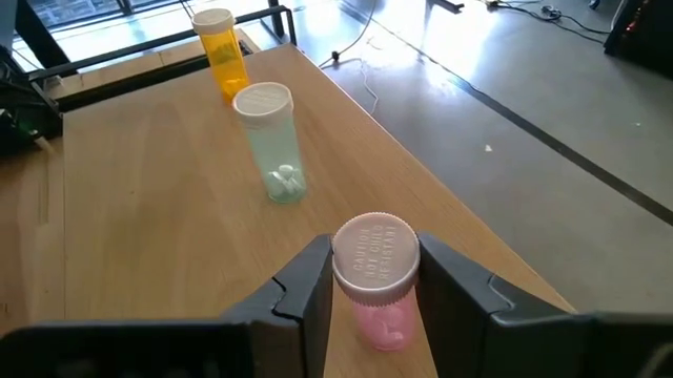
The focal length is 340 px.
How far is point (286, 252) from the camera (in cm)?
17.2
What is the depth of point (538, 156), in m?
1.545
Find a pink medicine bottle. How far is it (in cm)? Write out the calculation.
Pixel: (374, 242)
Opposite edges: (338, 281), (414, 281)
Span in pixels = 414 - 338 = 76 px
Real span ≈ 2.0 cm
Depth = focal length · real span / span in pixels = 340 · 2.0 / 76 = 8.9 cm
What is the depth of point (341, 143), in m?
0.223
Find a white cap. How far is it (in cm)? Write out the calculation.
Pixel: (213, 21)
Opposite edges: (191, 21), (235, 21)
Span in pixels = 235 - 191 = 44 px
Real span ≈ 2.7 cm
Depth = focal length · real span / span in pixels = 340 · 2.7 / 44 = 20.9 cm
